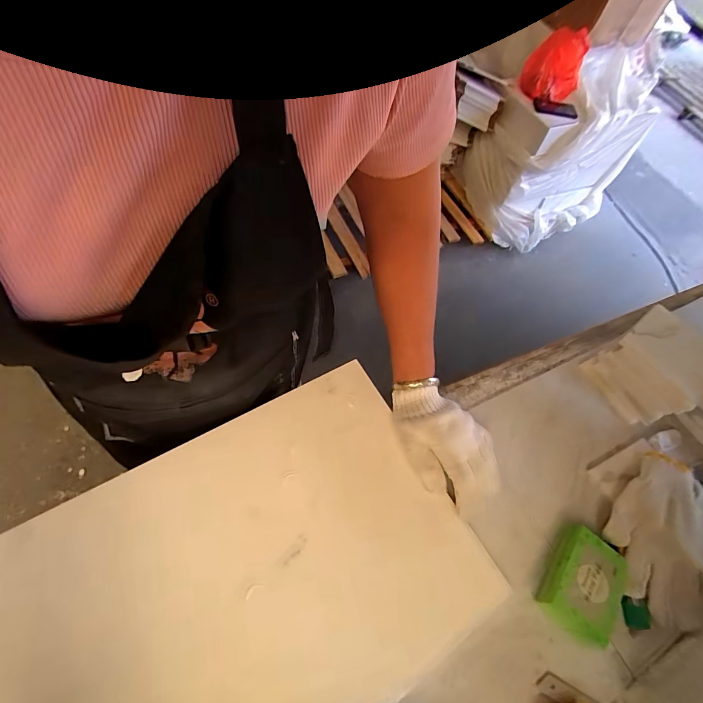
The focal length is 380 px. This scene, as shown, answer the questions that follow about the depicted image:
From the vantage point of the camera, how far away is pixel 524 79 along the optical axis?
57.92 inches

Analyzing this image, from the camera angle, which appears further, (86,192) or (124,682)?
(124,682)

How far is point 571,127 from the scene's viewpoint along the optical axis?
1472 mm

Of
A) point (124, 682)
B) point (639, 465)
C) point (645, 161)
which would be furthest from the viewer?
point (645, 161)

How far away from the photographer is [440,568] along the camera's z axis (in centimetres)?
37.6

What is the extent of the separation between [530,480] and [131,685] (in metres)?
0.450

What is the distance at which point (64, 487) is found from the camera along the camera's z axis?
1.099m

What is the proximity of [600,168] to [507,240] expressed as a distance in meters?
0.549

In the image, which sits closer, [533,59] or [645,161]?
[533,59]

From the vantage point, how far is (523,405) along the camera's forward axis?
51.2cm

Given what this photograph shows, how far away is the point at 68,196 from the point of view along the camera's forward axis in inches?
7.03

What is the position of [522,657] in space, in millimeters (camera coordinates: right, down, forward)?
(167, 299, 371)

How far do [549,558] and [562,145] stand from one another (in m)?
1.599

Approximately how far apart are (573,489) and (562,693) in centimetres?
20.0

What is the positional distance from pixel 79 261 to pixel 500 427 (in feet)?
1.548

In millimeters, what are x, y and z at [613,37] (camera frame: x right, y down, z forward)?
(1015, -1218, 1473)

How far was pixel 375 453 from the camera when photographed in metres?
0.441

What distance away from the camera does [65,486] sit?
1101 mm

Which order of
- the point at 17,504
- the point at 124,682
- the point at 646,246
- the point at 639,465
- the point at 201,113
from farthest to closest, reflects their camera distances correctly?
the point at 646,246 → the point at 17,504 → the point at 639,465 → the point at 124,682 → the point at 201,113

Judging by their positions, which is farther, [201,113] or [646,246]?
[646,246]

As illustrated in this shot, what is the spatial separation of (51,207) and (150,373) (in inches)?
7.16

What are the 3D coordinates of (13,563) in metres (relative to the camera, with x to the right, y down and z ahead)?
(-0.293, 0.184, 0.329)

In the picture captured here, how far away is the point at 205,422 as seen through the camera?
1.499ft
